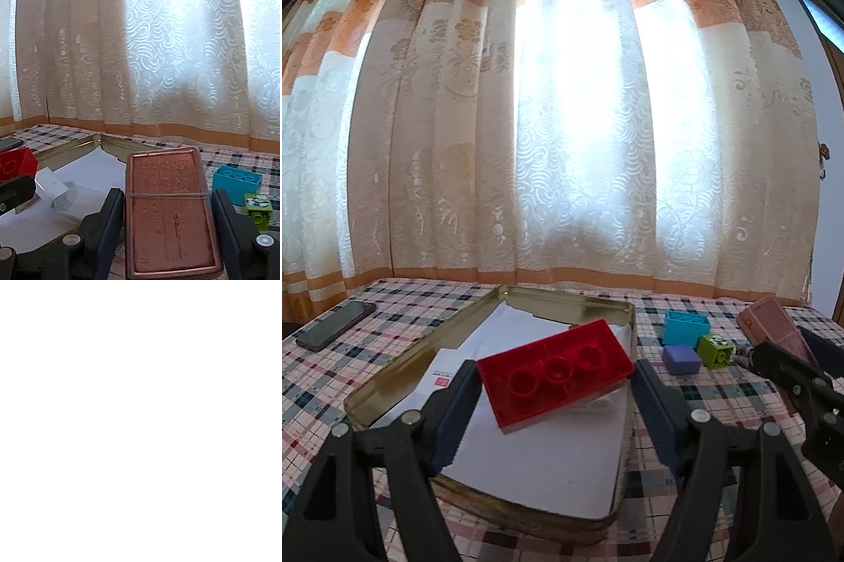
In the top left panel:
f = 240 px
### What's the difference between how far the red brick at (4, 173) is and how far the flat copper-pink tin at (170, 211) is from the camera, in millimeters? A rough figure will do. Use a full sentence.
From the camera, the red brick at (4, 173) is more distant than the flat copper-pink tin at (170, 211) by 56 mm.

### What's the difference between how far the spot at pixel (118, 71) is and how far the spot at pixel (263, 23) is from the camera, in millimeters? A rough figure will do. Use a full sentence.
From the camera, the spot at pixel (118, 71) is more distant than the spot at pixel (263, 23) by 180 mm.

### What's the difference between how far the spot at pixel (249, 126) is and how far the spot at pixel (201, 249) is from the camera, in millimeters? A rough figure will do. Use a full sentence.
From the camera, the spot at pixel (249, 126) is more distant than the spot at pixel (201, 249) by 369 mm.

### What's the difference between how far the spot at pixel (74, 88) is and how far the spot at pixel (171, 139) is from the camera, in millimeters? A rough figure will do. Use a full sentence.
From the camera, the spot at pixel (74, 88) is more distant than the spot at pixel (171, 139) by 89 mm.

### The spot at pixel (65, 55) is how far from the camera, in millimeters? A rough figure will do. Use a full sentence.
The spot at pixel (65, 55) has a depth from the camera of 619 mm.

